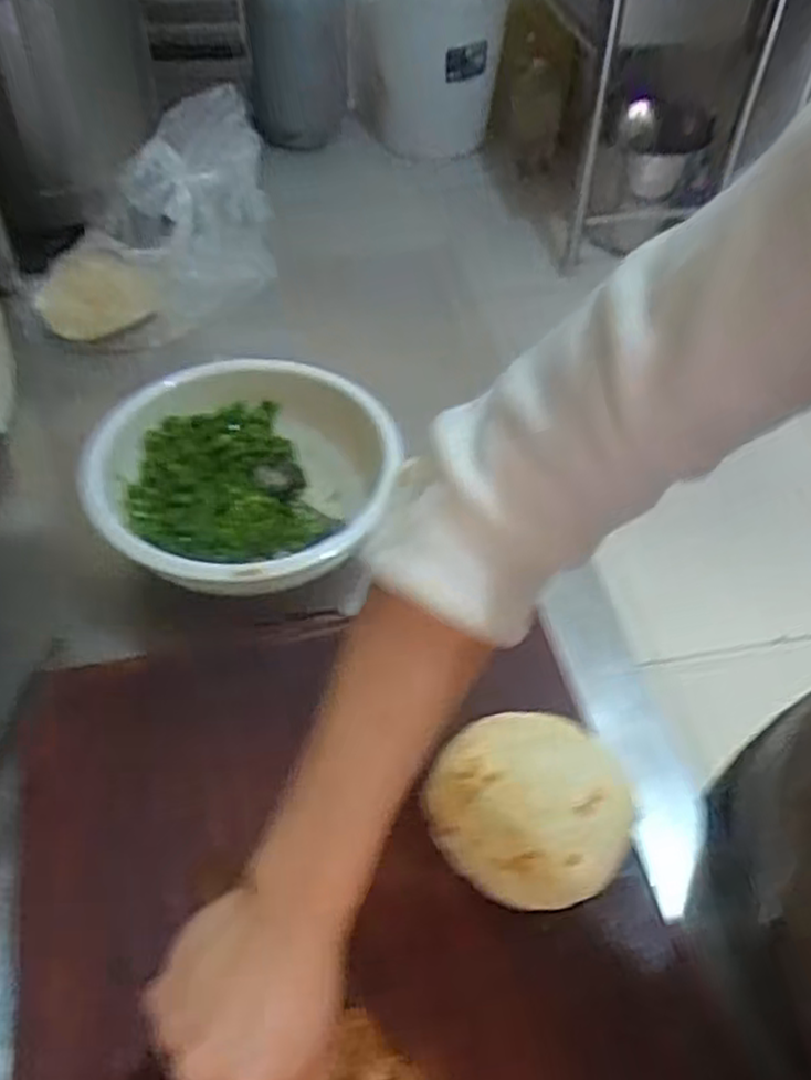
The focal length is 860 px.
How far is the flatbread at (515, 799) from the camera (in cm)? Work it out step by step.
Edges: (422, 811), (635, 811)
Actual size ≈ 13.7 cm
Apparent size = 635 - 422 = 213 px
Depth = focal length × actual size / apparent size = 860 × 13.7 / 213 = 55.3 cm
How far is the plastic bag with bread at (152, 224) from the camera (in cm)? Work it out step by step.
Edges: (241, 93), (61, 339)
Actual size ≈ 31.6 cm
Apparent size = √((241 - 61)² + (339 - 93)²) = 305 px
Depth = focal length × actual size / apparent size = 860 × 31.6 / 305 = 89.1 cm
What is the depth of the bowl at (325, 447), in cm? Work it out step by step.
Edges: (77, 473), (400, 473)
Actual size ≈ 26.7 cm
Apparent size = 400 - 77 = 323 px
Depth = focal length × actual size / apparent size = 860 × 26.7 / 323 = 71.1 cm
